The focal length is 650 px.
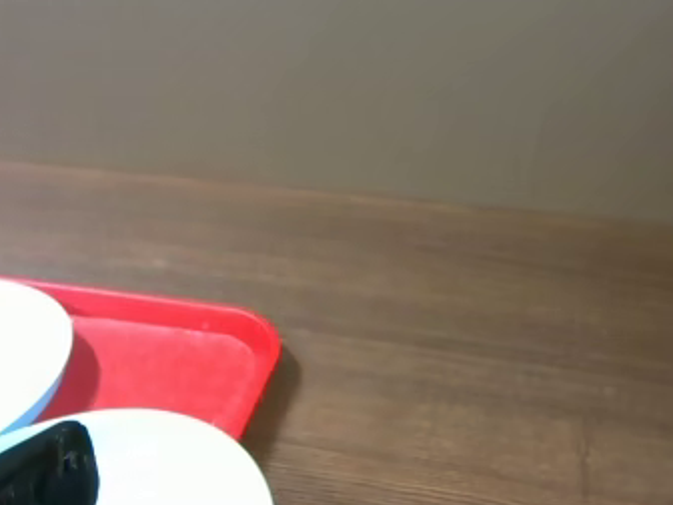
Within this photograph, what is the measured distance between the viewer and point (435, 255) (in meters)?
0.53

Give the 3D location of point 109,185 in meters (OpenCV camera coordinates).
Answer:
(-0.217, -0.066, 0.652)

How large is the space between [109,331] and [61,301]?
1.71 inches

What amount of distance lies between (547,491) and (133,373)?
24.2cm

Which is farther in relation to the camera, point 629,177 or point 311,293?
point 629,177

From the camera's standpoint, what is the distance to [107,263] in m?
0.52

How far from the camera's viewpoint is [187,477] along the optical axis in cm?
30.5

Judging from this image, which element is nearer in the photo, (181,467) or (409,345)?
(181,467)

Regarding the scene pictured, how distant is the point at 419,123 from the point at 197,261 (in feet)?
0.75

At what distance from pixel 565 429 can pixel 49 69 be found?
0.57 m

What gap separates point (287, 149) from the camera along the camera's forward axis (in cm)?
62.6

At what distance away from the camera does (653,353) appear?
41.1cm

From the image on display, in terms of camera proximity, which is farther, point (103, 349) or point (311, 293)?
point (311, 293)

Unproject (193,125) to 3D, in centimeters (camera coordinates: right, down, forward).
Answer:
(-13.5, -12.3, 63.6)

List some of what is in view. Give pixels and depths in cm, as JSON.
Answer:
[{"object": "aqua-teal plate", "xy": [185, 489], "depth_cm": 30.3}, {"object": "red tray", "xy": [175, 349], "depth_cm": 42.0}]

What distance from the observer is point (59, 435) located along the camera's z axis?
0.303 ft

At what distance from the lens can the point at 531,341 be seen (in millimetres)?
424

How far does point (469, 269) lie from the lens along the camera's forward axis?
510 millimetres
